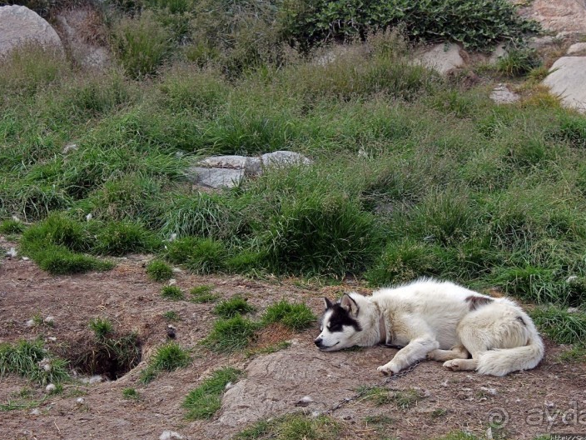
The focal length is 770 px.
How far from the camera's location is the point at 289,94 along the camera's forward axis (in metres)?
10.8

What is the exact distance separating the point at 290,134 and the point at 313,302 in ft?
11.4

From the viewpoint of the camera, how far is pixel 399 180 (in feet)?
27.6

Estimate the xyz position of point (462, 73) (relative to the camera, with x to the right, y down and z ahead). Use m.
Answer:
(2.66, -2.30, 12.09)

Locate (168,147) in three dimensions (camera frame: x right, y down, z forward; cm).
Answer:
(-153, -90, 953)

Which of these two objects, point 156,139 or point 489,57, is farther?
point 489,57

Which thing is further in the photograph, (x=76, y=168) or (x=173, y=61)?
(x=173, y=61)

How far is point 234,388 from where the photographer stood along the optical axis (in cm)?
531

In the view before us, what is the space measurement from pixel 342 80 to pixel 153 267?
4923 millimetres

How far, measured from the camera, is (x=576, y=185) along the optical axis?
8.49 meters

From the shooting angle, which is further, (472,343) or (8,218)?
(8,218)

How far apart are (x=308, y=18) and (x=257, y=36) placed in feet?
3.04

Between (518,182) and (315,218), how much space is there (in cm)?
254

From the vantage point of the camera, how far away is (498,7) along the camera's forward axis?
12.9 meters

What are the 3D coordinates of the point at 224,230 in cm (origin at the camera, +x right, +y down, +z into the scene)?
(-71, 11, 798)

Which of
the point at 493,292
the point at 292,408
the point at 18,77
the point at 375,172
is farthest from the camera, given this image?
the point at 18,77

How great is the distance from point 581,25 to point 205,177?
25.4ft

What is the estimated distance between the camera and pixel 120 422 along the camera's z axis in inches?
200

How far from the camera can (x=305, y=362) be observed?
5491 mm

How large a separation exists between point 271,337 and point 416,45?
7942 mm

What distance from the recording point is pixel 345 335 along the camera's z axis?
5811mm

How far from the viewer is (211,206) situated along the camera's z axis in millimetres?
8199

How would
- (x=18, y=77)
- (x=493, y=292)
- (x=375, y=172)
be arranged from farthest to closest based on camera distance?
(x=18, y=77), (x=375, y=172), (x=493, y=292)
